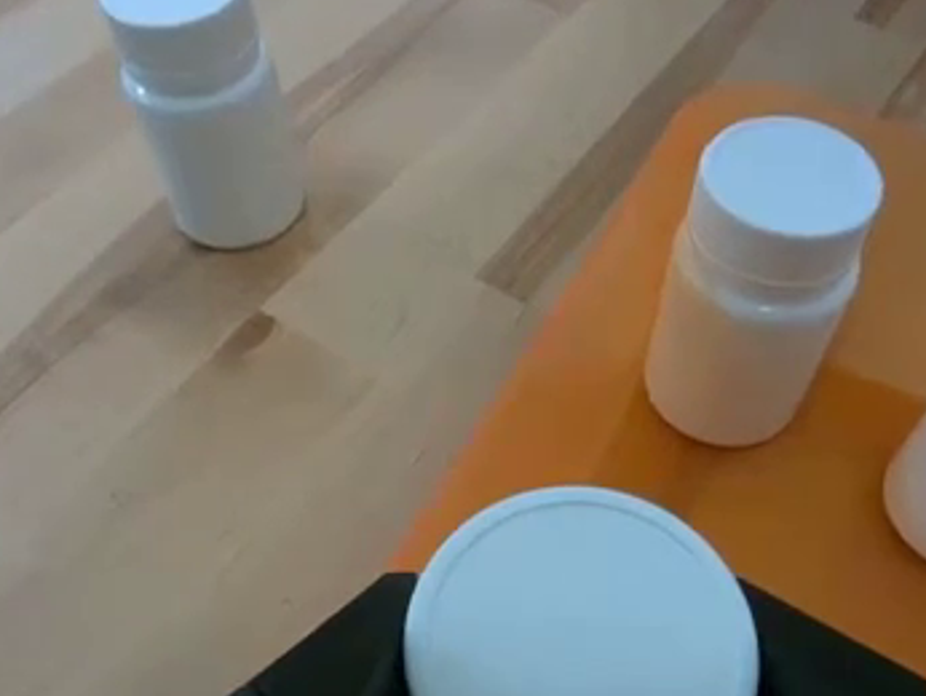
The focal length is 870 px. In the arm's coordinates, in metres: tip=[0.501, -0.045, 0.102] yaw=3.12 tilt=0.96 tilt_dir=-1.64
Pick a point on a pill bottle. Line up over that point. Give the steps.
Pill bottle: at (579, 675)
Going straight down, the gripper lands at: (566, 614)
Offset right in the image: about -0.002 m
Offset up in the image: about -0.015 m
Image right, in the arm's axes = (cos(yaw), sin(yaw)) = (cos(3.12), sin(3.12)) = (-1.000, 0.022)
Image up, in the arm's axes = (-sin(yaw), cos(yaw)) = (-0.022, -1.000)
Move = offset right * image right + offset up * image up = -0.002 * (-1.000, 0.022) + (-0.015) * (-0.022, -1.000) = (0.002, 0.015) m
Goal = tip + move = (0.501, -0.045) + (0.002, 0.015) = (0.503, -0.030) m
Length of the move = sqrt(0.002^2 + 0.015^2) = 0.015 m
Lined up before the move (within 0.02 m)? 0.015 < 0.02, so yes
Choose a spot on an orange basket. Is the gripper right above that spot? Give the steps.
Orange basket: at (544, 432)
Going straight down, the gripper lands at: (566, 614)
Offset right in the image: about 0.010 m (as if seen from straight overhead; perspective puts the point's pixel left of the landing spot)
Offset up in the image: about 0.090 m
Image right, in the arm's axes = (cos(yaw), sin(yaw)) = (cos(3.12), sin(3.12)) = (-1.000, 0.022)
Image up, in the arm's axes = (-sin(yaw), cos(yaw)) = (-0.022, -1.000)
Move = offset right * image right + offset up * image up = 0.010 * (-1.000, 0.022) + 0.090 * (-0.022, -1.000) = (-0.012, -0.090) m
Goal = tip + move = (0.501, -0.045) + (-0.012, -0.090) = (0.489, -0.135) m
Length of the move = sqrt((-0.012)^2 + (-0.090)^2) = 0.091 m
Lined up (within 0.02 m)? 0.091 >= 0.02, so no
